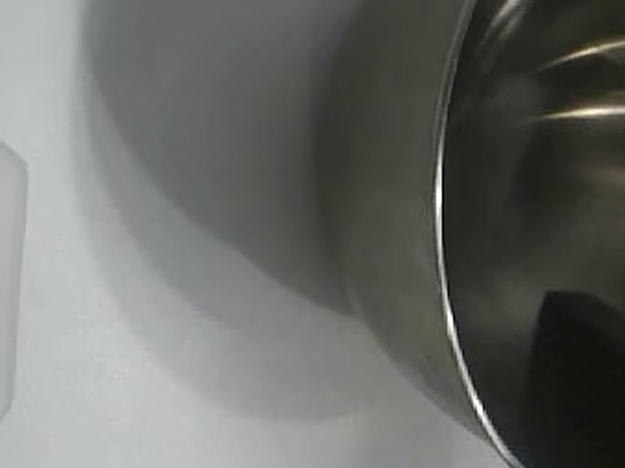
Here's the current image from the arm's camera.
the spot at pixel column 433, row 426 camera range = 42 centimetres
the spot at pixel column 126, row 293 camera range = 32 centimetres
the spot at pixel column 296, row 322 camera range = 36 centimetres
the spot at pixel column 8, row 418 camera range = 30 centimetres
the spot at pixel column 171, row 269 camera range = 33 centimetres
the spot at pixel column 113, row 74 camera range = 30 centimetres
